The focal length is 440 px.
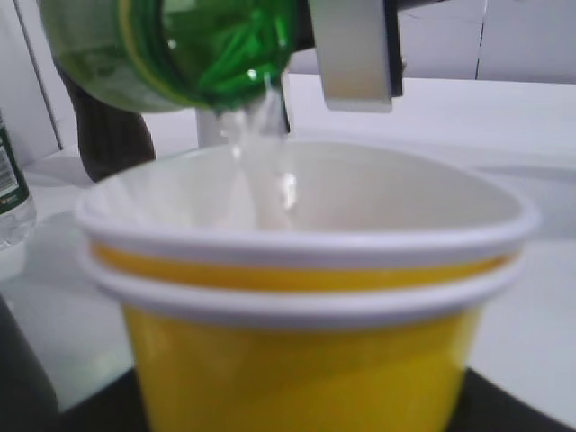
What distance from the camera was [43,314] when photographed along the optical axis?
235 millimetres

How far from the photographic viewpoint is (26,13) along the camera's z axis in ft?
1.29

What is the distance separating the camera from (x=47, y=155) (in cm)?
43.0

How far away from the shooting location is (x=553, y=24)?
531 millimetres

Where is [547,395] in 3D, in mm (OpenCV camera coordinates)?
(102, 77, 176)

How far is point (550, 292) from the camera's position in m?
0.23

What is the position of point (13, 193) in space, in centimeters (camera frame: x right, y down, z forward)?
(-17.1, -0.5, 27.8)

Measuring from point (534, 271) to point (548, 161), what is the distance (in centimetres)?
15.6

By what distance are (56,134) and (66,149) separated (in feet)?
0.06

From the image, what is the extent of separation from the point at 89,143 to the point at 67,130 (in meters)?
0.13

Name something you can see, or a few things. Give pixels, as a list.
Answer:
- bottle (180, 54)

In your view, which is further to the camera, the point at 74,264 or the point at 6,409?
the point at 74,264

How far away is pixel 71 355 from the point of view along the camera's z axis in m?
0.21

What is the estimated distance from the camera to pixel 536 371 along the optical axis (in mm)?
186

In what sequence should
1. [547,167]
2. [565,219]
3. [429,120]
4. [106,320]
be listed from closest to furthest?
[106,320], [565,219], [547,167], [429,120]

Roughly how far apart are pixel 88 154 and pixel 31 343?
0.17 m

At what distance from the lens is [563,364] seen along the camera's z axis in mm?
188

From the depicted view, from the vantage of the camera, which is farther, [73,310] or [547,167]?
[547,167]
